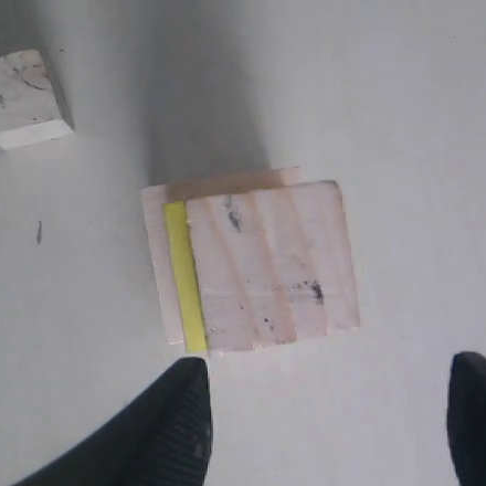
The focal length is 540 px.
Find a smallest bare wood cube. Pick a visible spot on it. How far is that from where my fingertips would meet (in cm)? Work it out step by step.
Where the fingertips would meet: at (330, 397), depth ≈ 12.0 cm
Smallest bare wood cube: at (17, 97), depth ≈ 30.7 cm
Ahead = object depth − fingertip depth = 30.7 − 12.0 = 18.7 cm
Right of the fingertips ≈ -17.2 cm
Down from the fingertips ≈ -11.6 cm
Distance = √(ahead² + right² + down²) = √(18.7² + (-17.2)² + (-11.6)²) = 27.9 cm
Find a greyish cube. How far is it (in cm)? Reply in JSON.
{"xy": [272, 265], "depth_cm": 17.8}
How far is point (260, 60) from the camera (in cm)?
37.9
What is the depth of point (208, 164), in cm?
36.8
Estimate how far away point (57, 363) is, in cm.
33.9
